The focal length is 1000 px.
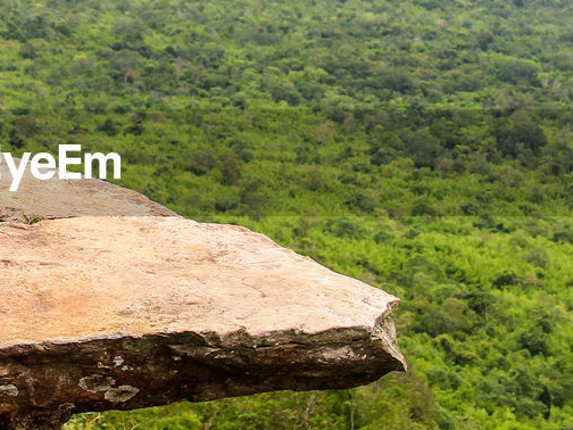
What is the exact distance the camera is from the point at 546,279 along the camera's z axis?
38725 millimetres

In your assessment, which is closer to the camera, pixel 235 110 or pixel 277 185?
pixel 277 185

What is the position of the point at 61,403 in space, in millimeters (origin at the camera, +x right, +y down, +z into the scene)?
(-649, 544, 2869)

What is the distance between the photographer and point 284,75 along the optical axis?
5687 cm

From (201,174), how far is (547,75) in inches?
1141

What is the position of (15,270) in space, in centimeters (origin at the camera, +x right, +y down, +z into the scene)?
(-86, 18, 311)

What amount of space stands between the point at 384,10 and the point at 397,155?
94.4 ft

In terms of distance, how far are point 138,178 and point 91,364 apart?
116 ft

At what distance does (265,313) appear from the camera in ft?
9.64

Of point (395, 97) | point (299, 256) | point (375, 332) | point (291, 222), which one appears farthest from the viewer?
point (395, 97)

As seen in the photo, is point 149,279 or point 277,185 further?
point 277,185

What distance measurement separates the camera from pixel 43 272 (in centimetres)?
311

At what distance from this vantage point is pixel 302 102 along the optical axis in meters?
52.7

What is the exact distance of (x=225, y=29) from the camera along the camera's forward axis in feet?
208

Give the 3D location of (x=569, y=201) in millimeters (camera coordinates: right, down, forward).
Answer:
(12265, -633, 45920)

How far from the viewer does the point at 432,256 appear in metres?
38.4

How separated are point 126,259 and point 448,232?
38.3 meters

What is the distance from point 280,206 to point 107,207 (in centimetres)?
3596

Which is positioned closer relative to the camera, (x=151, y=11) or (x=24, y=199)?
(x=24, y=199)

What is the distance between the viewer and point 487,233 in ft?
135

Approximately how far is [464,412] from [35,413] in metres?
26.9

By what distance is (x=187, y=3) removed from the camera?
6770cm

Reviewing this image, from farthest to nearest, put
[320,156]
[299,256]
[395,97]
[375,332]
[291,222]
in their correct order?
[395,97] > [320,156] > [291,222] > [299,256] > [375,332]
